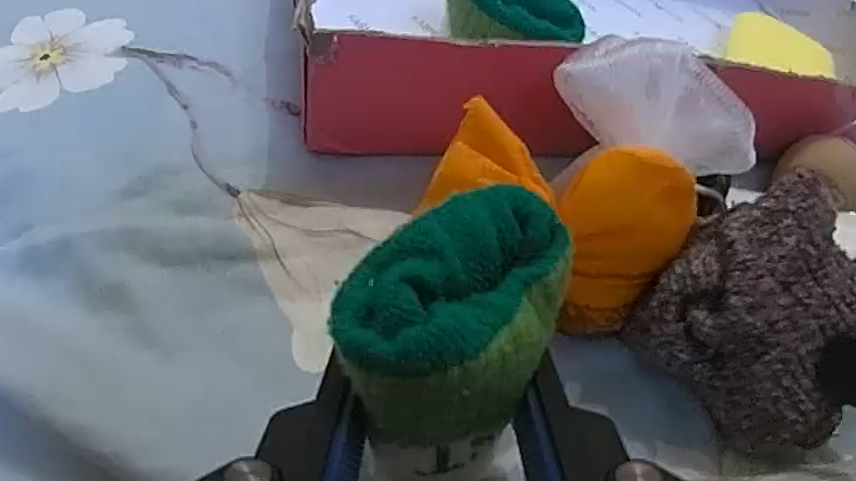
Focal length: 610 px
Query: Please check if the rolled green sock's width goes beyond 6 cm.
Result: no
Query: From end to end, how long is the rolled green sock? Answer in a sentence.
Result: It's 5.3 cm long.
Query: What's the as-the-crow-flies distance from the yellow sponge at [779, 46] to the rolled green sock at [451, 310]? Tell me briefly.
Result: Best guess: 25.3 cm.
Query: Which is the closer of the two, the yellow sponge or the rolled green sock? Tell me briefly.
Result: The rolled green sock, by the look of it.
